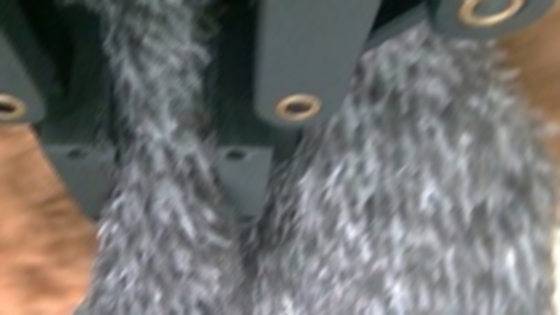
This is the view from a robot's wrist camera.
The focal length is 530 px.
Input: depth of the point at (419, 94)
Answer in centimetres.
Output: Approx. 11.8 centimetres.
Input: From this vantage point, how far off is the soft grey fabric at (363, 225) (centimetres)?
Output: Approx. 12.7 centimetres.
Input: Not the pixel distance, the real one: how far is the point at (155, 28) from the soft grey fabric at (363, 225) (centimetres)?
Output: Approx. 6.9 centimetres.
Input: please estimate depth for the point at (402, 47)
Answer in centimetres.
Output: Approx. 11.6 centimetres.
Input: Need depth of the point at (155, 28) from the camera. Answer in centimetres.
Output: Approx. 8.3 centimetres.
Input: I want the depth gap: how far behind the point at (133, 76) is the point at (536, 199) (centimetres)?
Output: Approx. 4.0 centimetres.
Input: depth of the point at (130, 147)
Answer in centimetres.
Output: Approx. 8.9 centimetres.
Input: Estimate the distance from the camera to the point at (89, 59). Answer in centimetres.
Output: Approx. 8.3 centimetres.
